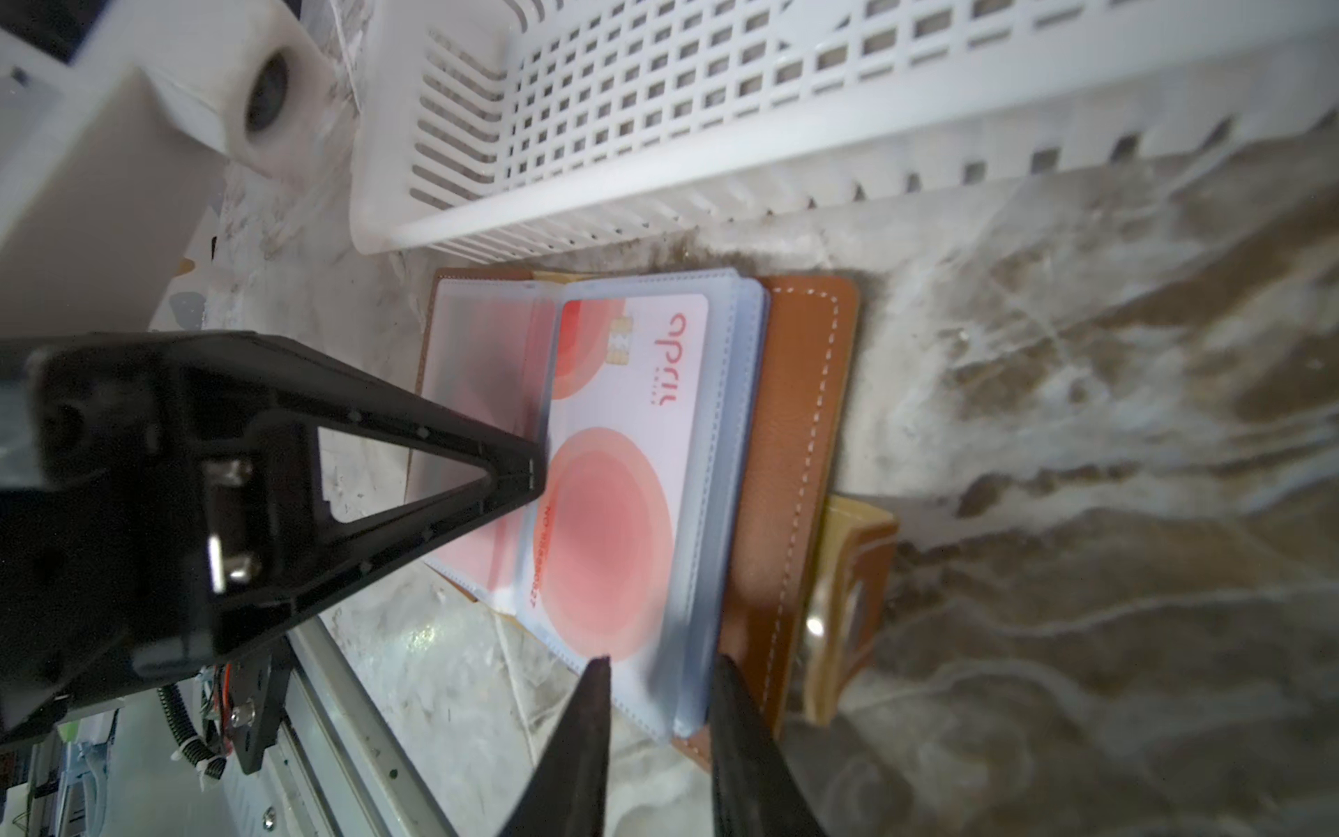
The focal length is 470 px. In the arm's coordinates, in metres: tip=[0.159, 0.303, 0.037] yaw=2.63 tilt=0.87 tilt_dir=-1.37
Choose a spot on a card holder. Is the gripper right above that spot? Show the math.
Card holder: at (796, 450)
Spot straight below the gripper: (675, 672)
Offset right in the picture ≈ 0.026 m
Offset up in the picture ≈ 0.043 m
Picture right, in the arm's axes = (cos(yaw), sin(yaw)) = (cos(2.63), sin(2.63)) = (-0.872, 0.490)
Picture up, in the arm's axes = (-sin(yaw), cos(yaw)) = (-0.490, -0.872)
Move = offset right · picture right + offset up · picture up = 0.026 · (-0.872, 0.490) + 0.043 · (-0.490, -0.872) = (-0.044, -0.025) m
New position = tip + move = (0.159, 0.303) + (-0.044, -0.025) = (0.115, 0.278) m
Length of the move = √((-0.044)² + (-0.025)²) = 0.051 m
Lined up (within 0.02 m)? 0.051 ≥ 0.02, so no
